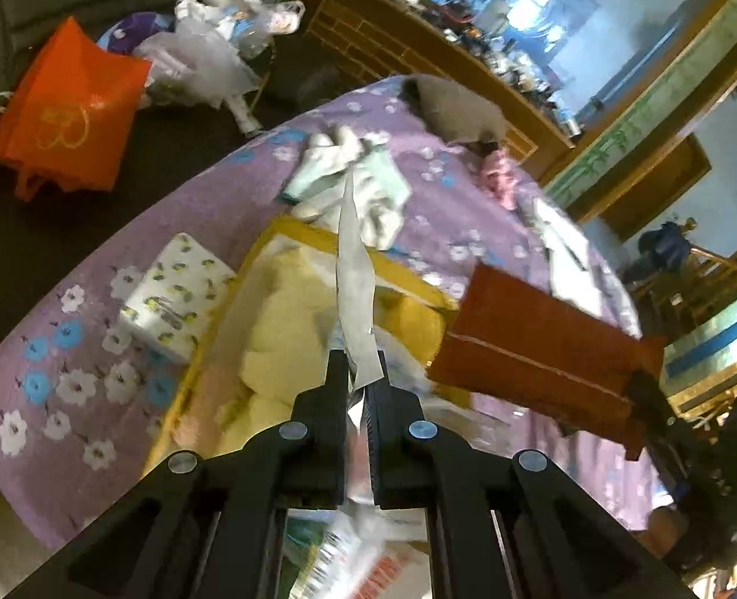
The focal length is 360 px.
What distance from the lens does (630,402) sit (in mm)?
172

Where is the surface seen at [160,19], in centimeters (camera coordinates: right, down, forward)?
(-57.3, -77.3, 63.1)

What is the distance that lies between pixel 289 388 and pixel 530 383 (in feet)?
0.42

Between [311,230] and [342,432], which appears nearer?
[342,432]

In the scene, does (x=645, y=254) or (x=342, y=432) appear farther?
(x=645, y=254)

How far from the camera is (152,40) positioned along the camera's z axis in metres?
0.56

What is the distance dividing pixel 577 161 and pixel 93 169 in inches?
60.35

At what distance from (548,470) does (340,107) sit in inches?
19.35

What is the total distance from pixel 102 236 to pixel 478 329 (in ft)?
2.10

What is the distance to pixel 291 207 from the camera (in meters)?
0.30

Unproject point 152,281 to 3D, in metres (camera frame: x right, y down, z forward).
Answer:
(-0.131, -0.009, 0.188)

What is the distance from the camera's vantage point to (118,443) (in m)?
0.15

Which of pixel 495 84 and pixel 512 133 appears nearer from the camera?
pixel 495 84

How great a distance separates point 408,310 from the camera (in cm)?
29.0

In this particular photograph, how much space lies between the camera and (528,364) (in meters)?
0.17

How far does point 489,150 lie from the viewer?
0.62 m

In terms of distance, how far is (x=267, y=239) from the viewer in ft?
0.82

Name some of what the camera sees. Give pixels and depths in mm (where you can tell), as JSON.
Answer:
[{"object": "yellow box", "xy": [300, 240], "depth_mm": 272}, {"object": "purple flowered bedspread", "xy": [69, 362], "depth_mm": 155}, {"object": "thin white packet", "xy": [356, 298]}, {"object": "patterned tissue pack", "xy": [173, 298], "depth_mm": 193}]
